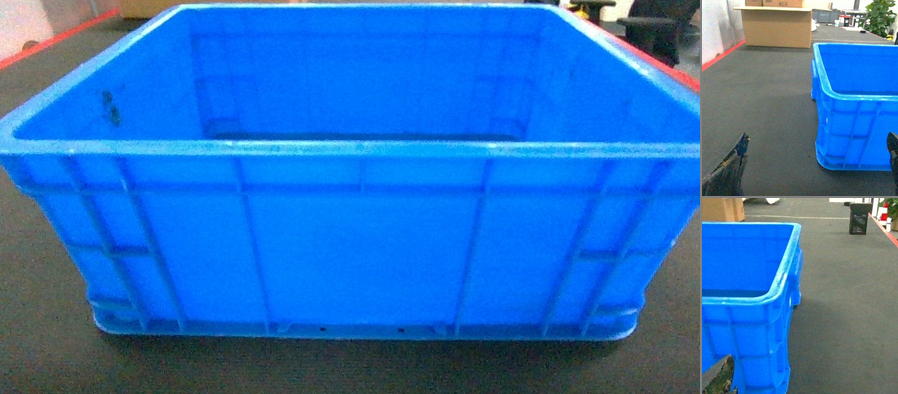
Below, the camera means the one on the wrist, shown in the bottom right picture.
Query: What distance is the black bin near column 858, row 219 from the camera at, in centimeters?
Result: 108.3 centimeters.
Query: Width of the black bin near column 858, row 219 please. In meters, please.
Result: 0.079 meters.
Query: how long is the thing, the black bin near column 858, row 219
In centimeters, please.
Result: 13.3 centimeters.
